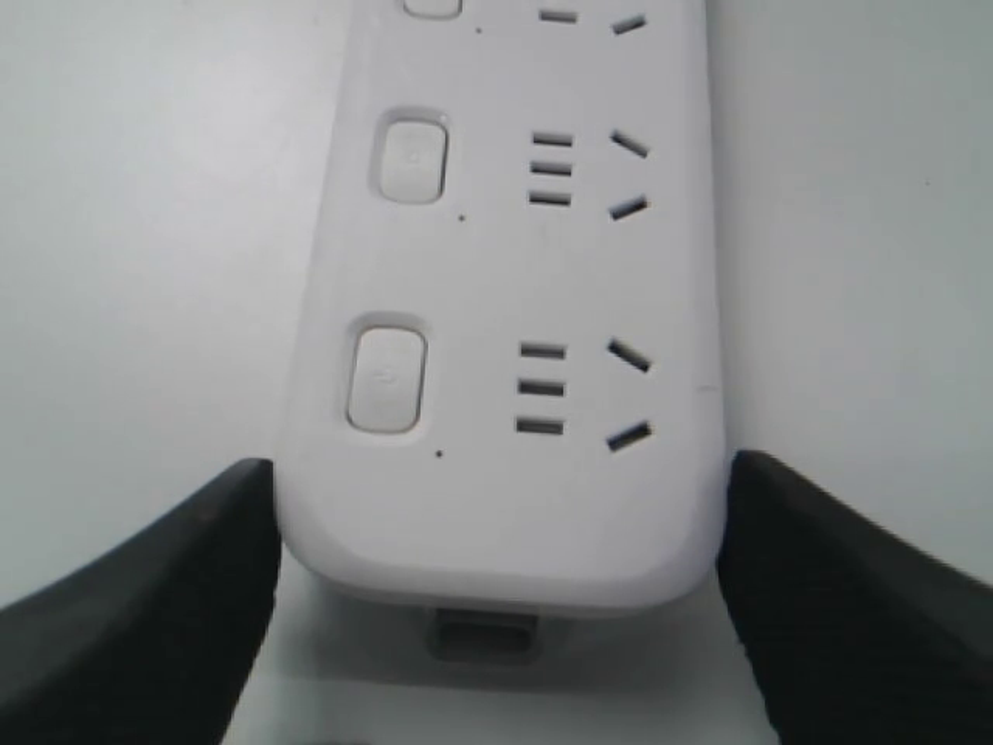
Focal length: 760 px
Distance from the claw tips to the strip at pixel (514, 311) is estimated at 0.04 metres.
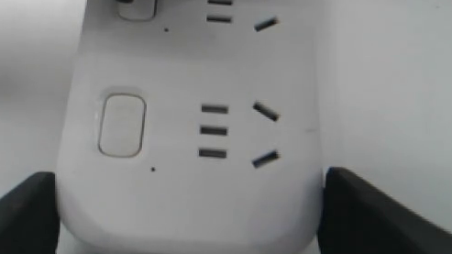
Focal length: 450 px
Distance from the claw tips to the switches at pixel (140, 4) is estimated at 0.06 metres.
